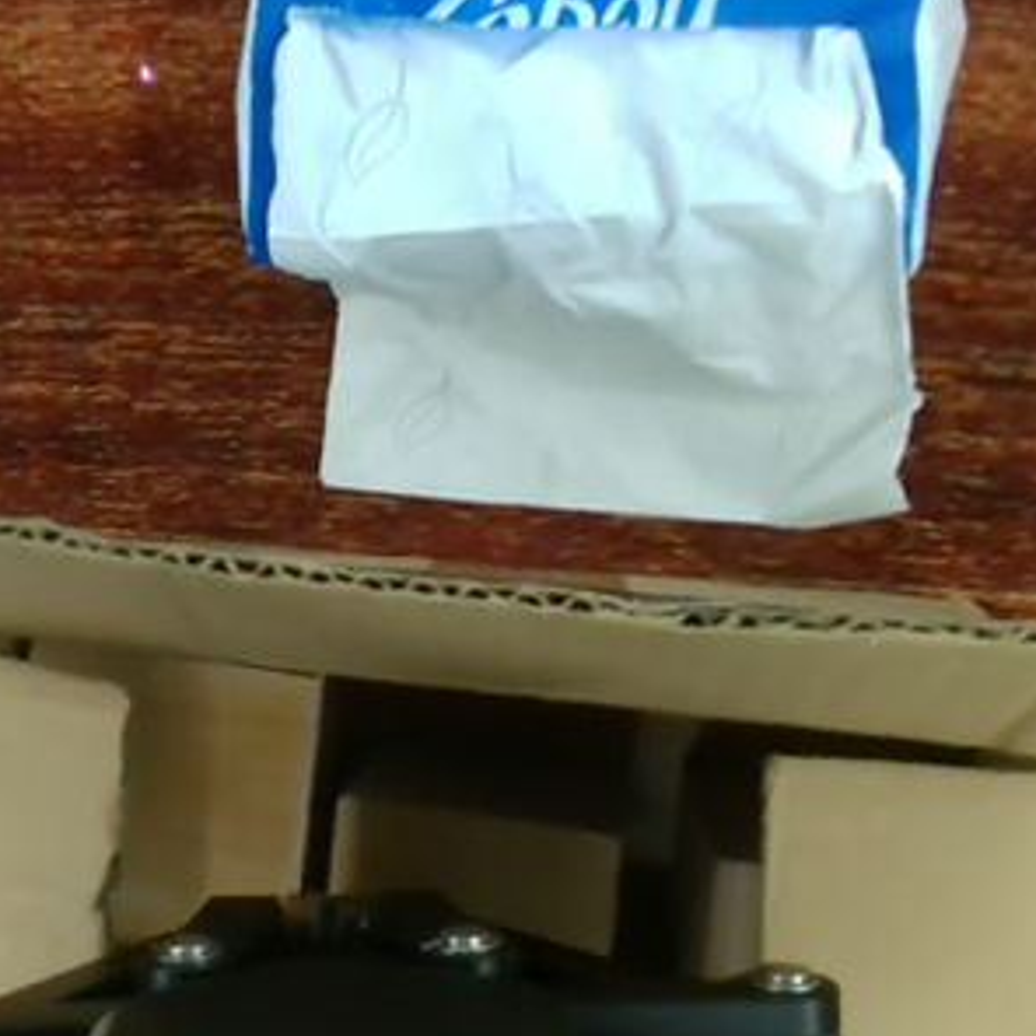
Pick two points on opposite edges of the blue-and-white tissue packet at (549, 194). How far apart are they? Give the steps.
Real span ≈ 14.0 cm
Endpoints: (246, 194), (922, 194)
Apparent span = 922 − 246 = 676 px
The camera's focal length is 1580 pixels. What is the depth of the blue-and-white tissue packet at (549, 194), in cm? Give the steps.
Distance = focal length × real span / apparent span = 1580 × 14.0 / 676 = 32.7 cm
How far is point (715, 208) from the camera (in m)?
0.322
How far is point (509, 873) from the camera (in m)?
0.326
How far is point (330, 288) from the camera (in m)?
0.389
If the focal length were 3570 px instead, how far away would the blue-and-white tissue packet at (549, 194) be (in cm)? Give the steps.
Distance = focal length × real span / apparent span = 3570 × 14.0 / 676 = 73.9 cm
